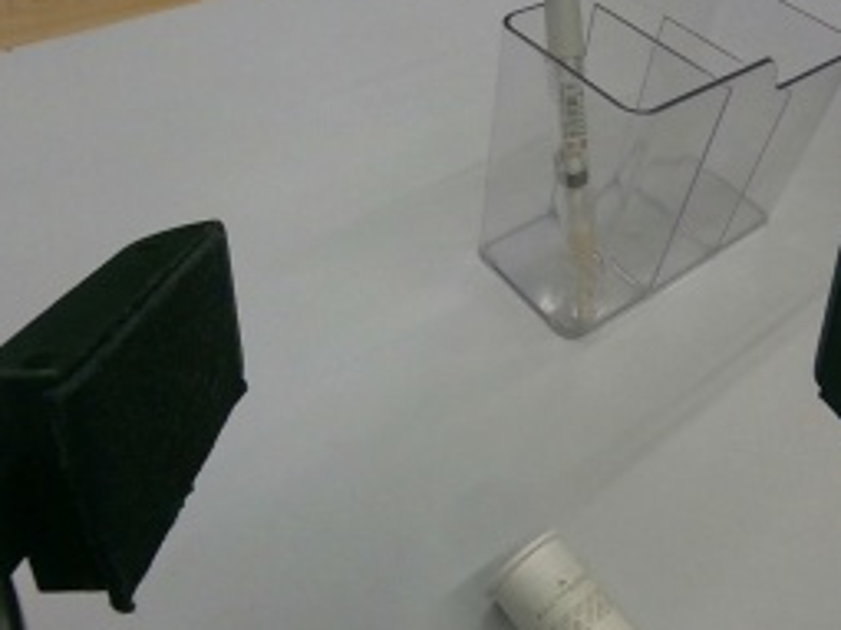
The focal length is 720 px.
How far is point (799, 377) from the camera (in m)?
0.266
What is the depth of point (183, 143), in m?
0.329
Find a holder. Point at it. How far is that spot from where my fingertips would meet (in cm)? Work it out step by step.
Where the fingertips would meet: at (509, 263), depth ≈ 10.8 cm
Holder: at (681, 136), depth ≈ 21.4 cm
Forward = object depth - fingertip depth = 21.4 - 10.8 = 10.6 cm
Right of the fingertips ≈ 5.6 cm
Down from the fingertips ≈ -4.2 cm
Total distance = √(forward² + right² + down²) = √(10.6² + 5.6² + (-4.2)²) = 12.7 cm
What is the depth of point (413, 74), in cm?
37.9
